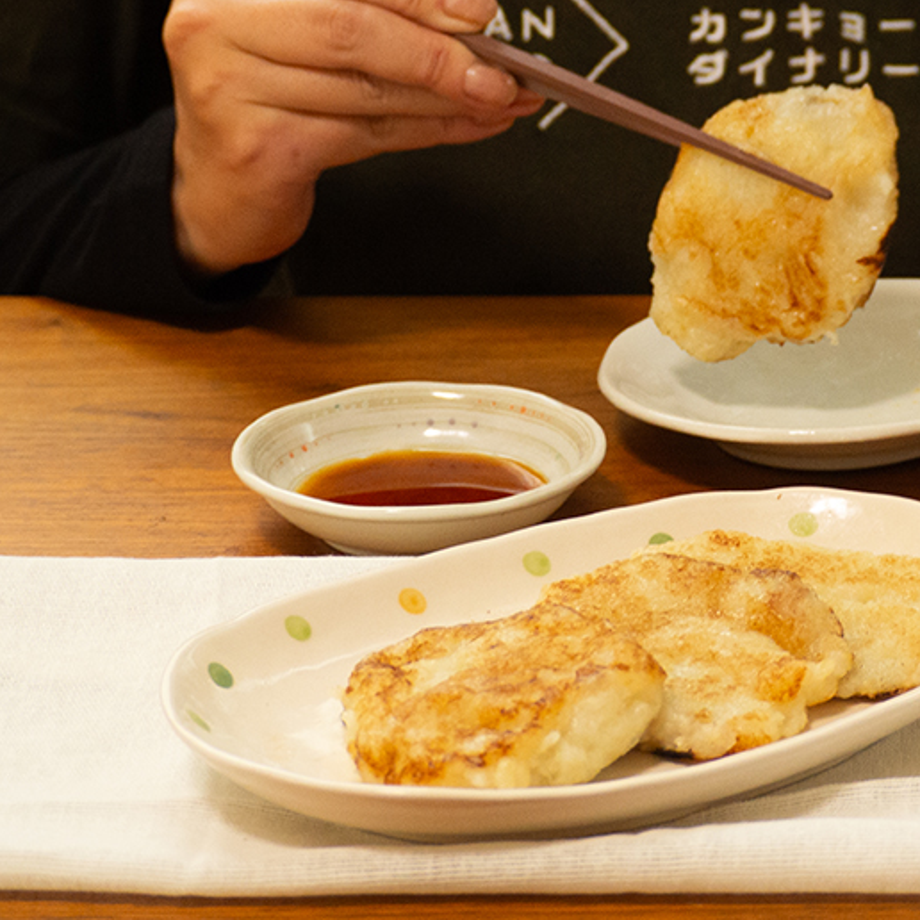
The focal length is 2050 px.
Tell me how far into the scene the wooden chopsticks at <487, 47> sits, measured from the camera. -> 66.7 cm
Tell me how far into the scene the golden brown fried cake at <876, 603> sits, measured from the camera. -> 49.7 cm
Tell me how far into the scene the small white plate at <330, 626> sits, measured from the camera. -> 50.0 cm
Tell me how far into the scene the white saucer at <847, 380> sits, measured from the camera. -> 68.2 cm
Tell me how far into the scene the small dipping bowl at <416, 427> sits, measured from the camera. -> 63.6 cm
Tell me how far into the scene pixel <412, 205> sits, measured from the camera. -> 90.6 cm
